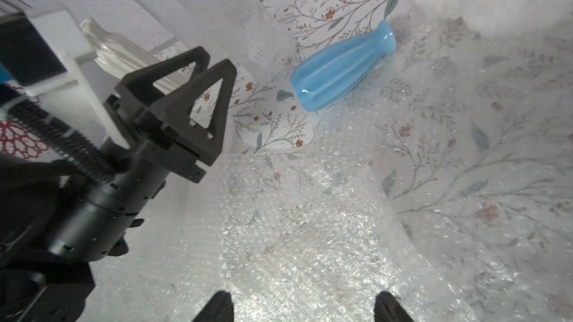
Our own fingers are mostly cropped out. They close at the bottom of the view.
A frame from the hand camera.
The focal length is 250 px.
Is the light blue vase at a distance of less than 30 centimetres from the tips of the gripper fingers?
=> yes
